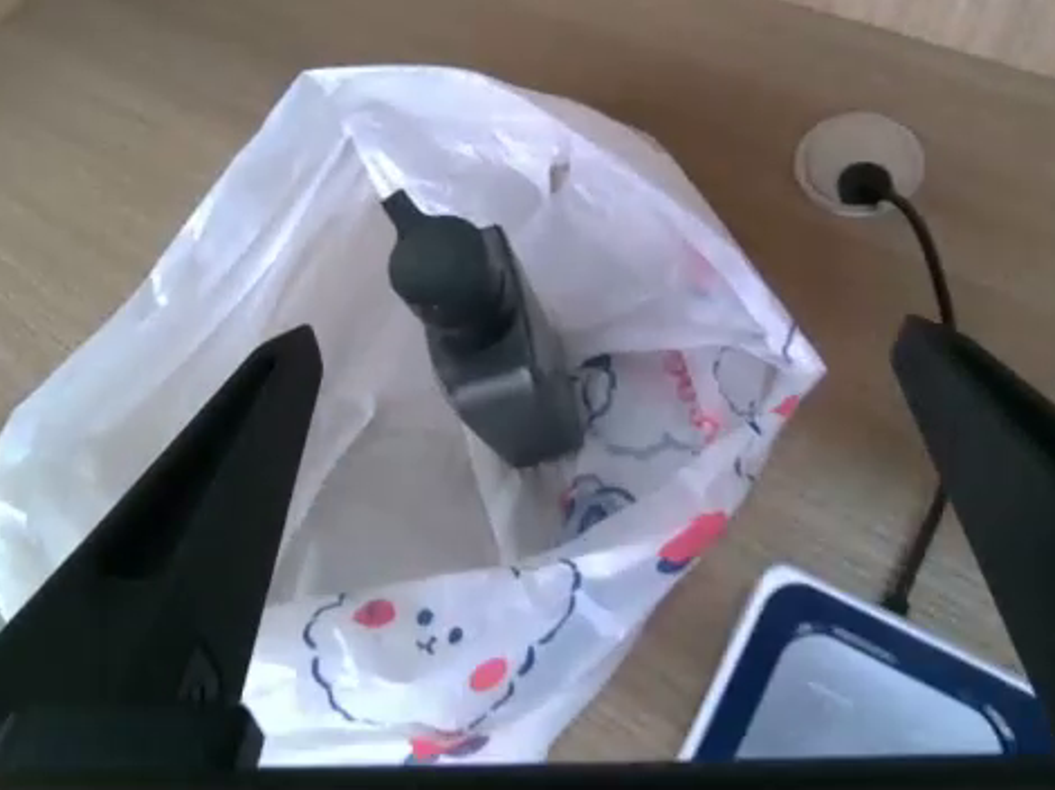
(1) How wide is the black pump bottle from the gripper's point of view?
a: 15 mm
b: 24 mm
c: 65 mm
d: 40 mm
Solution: d
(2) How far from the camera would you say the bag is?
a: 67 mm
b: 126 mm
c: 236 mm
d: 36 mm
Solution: c
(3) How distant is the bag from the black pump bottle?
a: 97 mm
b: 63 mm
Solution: a
